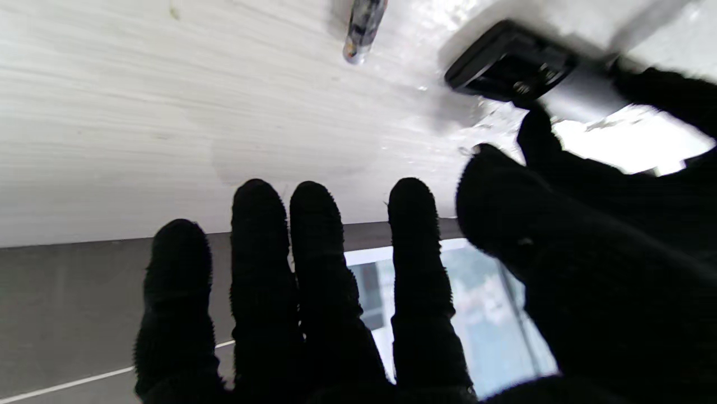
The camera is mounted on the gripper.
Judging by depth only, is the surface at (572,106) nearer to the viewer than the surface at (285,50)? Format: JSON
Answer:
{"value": false}
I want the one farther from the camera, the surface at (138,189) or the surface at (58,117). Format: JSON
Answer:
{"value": "surface at (138,189)"}
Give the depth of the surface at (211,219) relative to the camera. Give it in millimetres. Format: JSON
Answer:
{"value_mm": 346}
